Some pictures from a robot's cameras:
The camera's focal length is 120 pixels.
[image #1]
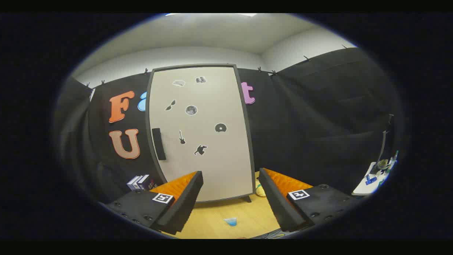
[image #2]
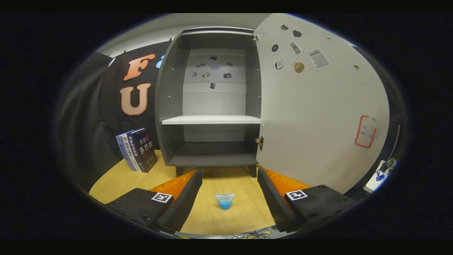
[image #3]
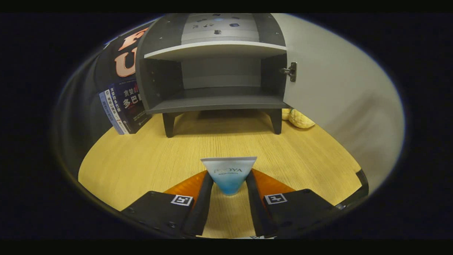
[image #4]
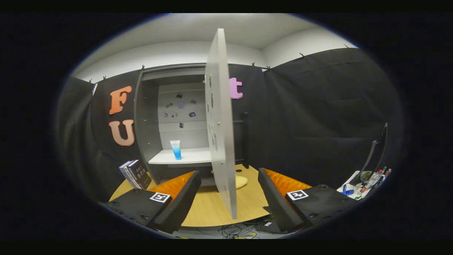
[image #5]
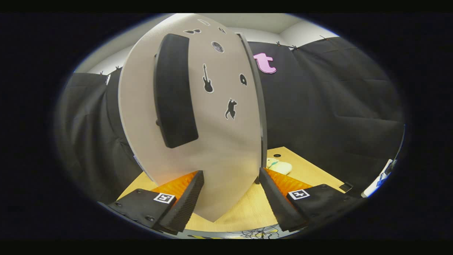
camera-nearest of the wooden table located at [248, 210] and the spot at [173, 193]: spot at [173, 193]
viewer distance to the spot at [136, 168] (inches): 32.3
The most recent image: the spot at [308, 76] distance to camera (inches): 31.5
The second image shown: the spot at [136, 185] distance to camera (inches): 13.8
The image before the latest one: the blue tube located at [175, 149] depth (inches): 22.4
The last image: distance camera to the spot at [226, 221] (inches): 12.0
